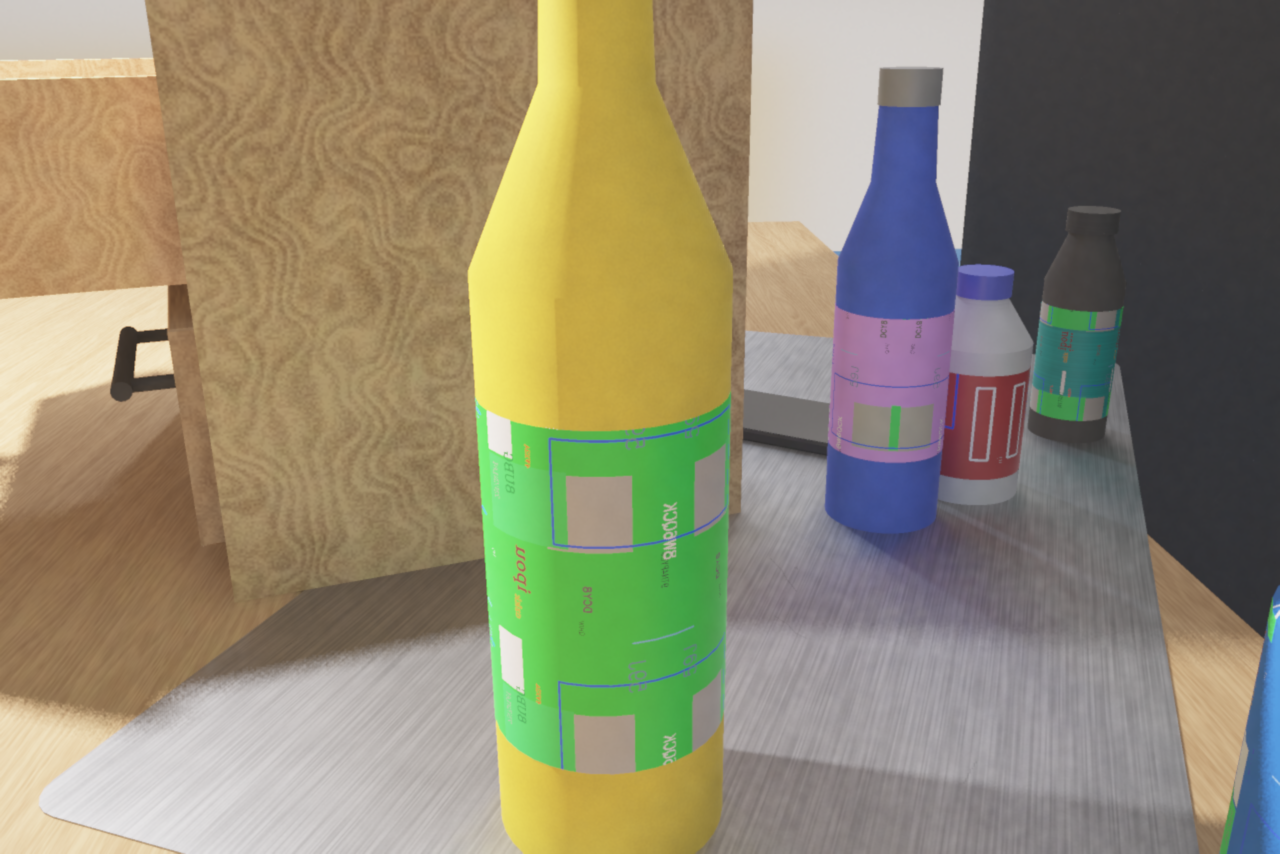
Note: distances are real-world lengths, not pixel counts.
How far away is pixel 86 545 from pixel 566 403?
39.7 centimetres

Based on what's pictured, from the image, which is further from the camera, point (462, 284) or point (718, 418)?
point (462, 284)

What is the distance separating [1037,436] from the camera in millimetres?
716

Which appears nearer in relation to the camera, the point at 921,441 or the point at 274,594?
the point at 274,594

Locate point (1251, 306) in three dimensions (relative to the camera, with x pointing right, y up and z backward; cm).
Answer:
(47.7, 9.4, -87.0)

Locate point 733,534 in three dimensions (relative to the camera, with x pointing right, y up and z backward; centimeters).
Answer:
(4.9, -5.6, -58.3)

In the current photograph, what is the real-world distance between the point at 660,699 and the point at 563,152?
16.0 cm

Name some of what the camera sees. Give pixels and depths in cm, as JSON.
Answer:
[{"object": "bottle", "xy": [893, 323], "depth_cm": 54.5}]

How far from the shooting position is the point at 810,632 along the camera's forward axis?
489 millimetres

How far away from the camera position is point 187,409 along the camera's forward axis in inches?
20.05

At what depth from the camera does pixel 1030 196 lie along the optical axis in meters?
1.29

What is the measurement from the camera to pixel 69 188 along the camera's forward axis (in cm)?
46.5

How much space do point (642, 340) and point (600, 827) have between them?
15.5 cm

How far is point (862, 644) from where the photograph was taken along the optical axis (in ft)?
1.57

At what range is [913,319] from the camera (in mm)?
544

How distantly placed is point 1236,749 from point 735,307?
0.29 meters

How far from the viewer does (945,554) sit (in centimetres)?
55.9

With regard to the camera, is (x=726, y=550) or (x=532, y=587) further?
(x=726, y=550)
